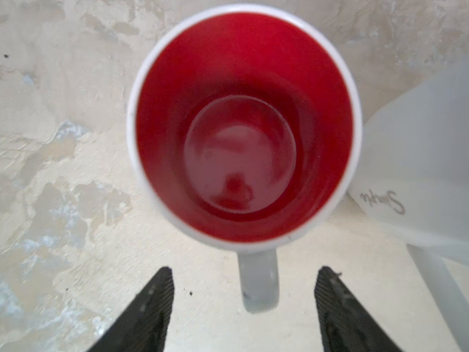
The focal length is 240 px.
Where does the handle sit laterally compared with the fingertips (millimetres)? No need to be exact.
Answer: Looks like 6 mm to the right.
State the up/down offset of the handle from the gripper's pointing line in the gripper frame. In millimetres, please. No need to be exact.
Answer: Roughly 5 mm up.
